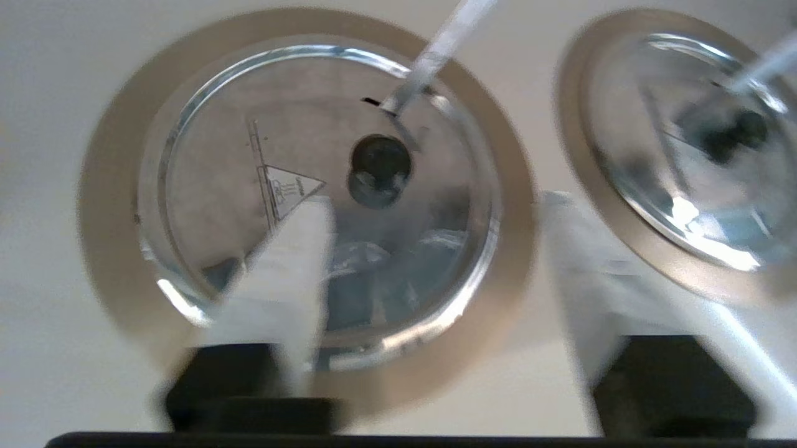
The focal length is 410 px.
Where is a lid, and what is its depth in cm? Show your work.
Position in the image: (283, 135)
Edges: (155, 120), (484, 267)
Size in pixels = √((484 − 155)² + (267 − 120)²) = 360 px
Real size ≈ 25.0 cm
Distance from the camera = focal length × real size ÷ size in pixels = 410 × 25.0 ÷ 360 = 28.5 cm
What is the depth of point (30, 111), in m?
0.268
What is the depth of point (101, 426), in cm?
22.1
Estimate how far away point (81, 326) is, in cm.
23.6
